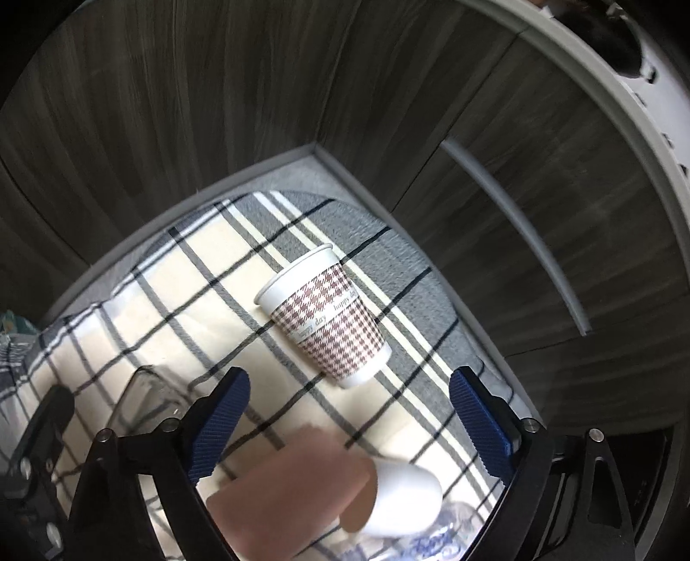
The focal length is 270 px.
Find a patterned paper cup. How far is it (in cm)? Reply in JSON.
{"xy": [312, 300], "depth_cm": 17.1}
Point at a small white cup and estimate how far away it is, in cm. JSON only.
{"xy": [401, 499], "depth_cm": 14.0}
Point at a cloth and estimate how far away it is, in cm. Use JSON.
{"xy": [183, 312], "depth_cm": 20.0}
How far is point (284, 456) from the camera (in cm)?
15.0
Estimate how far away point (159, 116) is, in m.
0.353
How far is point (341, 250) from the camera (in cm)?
26.3
